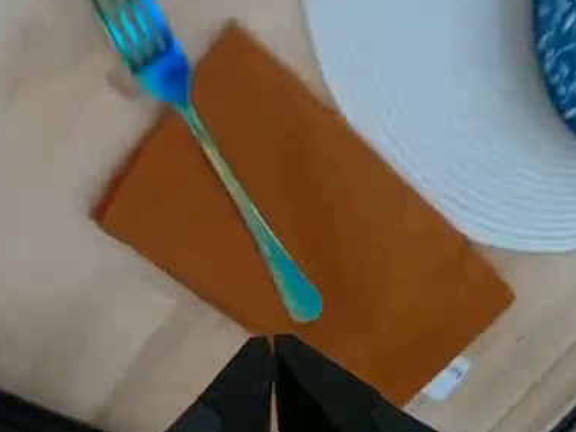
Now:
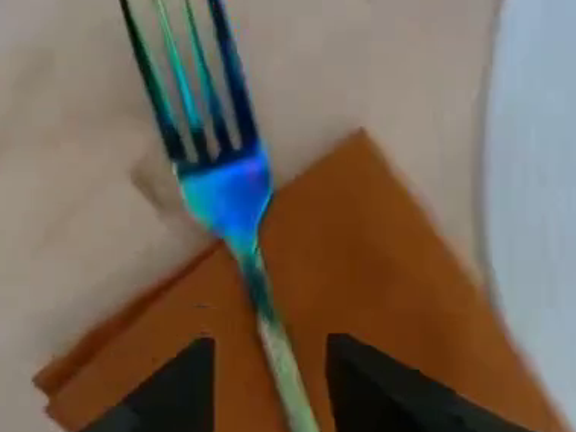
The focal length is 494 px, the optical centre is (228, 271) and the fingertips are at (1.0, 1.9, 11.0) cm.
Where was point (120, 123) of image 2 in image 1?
[90, 54]
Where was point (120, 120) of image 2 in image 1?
[90, 53]
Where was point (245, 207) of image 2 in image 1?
[177, 84]
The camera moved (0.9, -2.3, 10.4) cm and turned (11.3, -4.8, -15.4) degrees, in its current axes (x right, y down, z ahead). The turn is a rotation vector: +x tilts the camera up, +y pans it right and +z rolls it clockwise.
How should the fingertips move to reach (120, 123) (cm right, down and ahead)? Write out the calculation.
Match in image 1: (90, 54)
Lens distortion: small
Corrected for the turn = (90, 54) rotated by (-11.3, 4.8, 15.4) degrees = (186, 143)
Shift in x = 186 - 120 = 66 px
Pixels from centre = 186 - 228 = -42 px
Depth = (focal length × move right - pixels from centre × move ahead) / shift = (494 × 0.9 - (-42) × 10.4) / 66 = (444.6 - (-436.8)) / 66 = 881.4 / 66 = 13.4 cm
Right of the camera = (x - centre x) × depth / focal length = (120 - 228) × 13.4 / 494 = -2.9 cm
Down from the camera = (y - centre y) × depth / focal length = (123 - 271) × 13.4 / 494 = -4.0 cm
Offset = (right, down, depth) - fingertips = (-2.9, -4.0, 13.4) - (1.0, 1.9, 11.0) = (-3.9, -5.9, 2.4) cm
Between the fingers? no
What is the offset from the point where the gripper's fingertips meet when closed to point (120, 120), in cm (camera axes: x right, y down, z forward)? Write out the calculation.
Match in image 1: (90, 53)
Lens distortion: small
Corrected for the turn = (90, 53) rotated by (-11.3, 4.8, 15.4) degrees = (186, 142)
Shift in x = 186 - 120 = 66 px
Pixels from centre = 186 - 228 = -42 px
Depth = (focal length × move right - pixels from centre × move ahead) / shift = (494 × 0.9 - (-42) × 10.4) / 66 = (444.6 - (-436.8)) / 66 = 881.4 / 66 = 13.4 cm
Right of the camera = (x - centre x) × depth / focal length = (120 - 228) × 13.4 / 494 = -2.9 cm
Down from the camera = (y - centre y) × depth / focal length = (120 - 271) × 13.4 / 494 = -4.1 cm
Offset = (right, down, depth) - fingertips = (-2.9, -4.1, 13.4) - (1.0, 1.9, 11.0) = (-3.9, -6.0, 2.4) cm
Between the fingers? no
